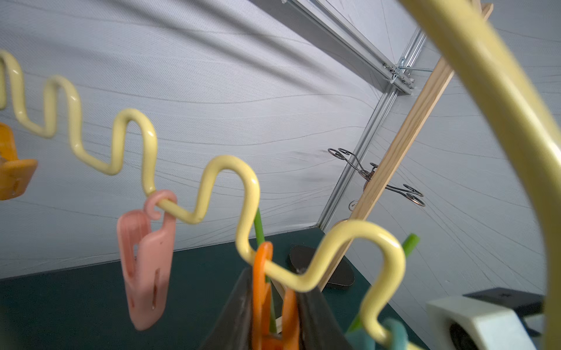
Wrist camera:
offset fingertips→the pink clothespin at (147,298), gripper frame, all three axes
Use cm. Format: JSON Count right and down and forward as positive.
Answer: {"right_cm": -7.3, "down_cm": 2.2, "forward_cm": 0.5}
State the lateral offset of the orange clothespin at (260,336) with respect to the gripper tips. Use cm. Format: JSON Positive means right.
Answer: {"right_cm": -0.7}
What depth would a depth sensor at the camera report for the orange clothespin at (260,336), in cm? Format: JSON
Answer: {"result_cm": 7.7}
